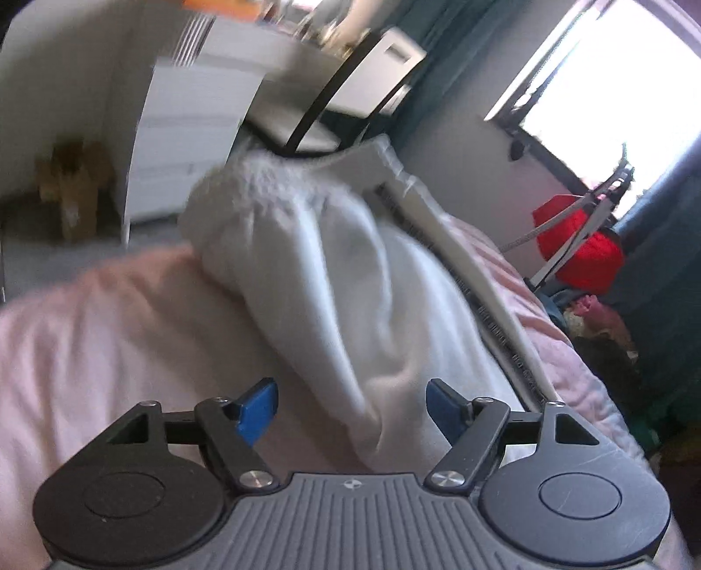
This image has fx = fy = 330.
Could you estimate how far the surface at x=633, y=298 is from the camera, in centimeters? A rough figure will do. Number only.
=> 118
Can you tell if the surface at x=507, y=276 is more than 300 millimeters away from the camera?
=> Yes.
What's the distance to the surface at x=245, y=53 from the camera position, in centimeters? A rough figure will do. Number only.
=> 70
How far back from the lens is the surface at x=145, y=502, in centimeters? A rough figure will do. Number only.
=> 4
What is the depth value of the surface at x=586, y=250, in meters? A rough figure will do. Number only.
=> 1.03
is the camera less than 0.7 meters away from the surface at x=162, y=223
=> No.
